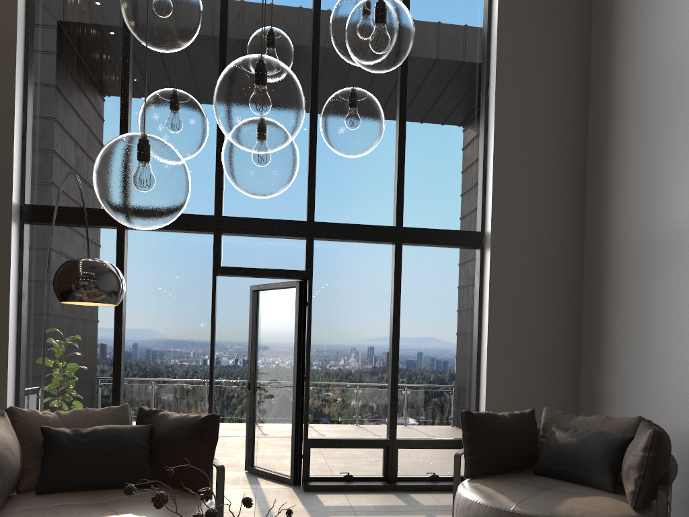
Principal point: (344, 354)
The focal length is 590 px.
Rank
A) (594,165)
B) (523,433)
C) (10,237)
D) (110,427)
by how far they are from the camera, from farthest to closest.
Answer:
(594,165) > (10,237) > (523,433) > (110,427)

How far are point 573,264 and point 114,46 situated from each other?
15.6 ft

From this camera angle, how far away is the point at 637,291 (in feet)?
16.1

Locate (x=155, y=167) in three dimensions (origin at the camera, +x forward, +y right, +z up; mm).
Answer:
(1413, -453, 447)

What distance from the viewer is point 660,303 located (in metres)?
4.63

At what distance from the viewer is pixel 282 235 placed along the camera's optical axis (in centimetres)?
551

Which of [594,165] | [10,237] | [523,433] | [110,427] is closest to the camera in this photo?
[110,427]

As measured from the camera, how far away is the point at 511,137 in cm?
564

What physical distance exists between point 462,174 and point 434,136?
46cm

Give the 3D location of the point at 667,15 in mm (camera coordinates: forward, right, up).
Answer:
(4647, 2546, 2671)

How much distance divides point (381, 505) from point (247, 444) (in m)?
1.82

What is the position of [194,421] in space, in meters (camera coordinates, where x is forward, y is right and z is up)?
(3.71, -0.95, -0.42)

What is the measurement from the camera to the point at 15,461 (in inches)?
126

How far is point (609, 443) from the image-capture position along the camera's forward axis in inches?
160

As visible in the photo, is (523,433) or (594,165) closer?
(523,433)

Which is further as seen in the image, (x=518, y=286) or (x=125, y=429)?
(x=518, y=286)

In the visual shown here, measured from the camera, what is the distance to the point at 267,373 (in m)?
6.05

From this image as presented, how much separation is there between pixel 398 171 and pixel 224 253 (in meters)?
1.84

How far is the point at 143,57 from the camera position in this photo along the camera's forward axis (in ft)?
17.8

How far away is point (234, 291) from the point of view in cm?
2268

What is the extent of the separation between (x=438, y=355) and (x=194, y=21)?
443 centimetres

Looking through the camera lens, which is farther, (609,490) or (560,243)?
(560,243)

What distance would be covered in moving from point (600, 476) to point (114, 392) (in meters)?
4.07
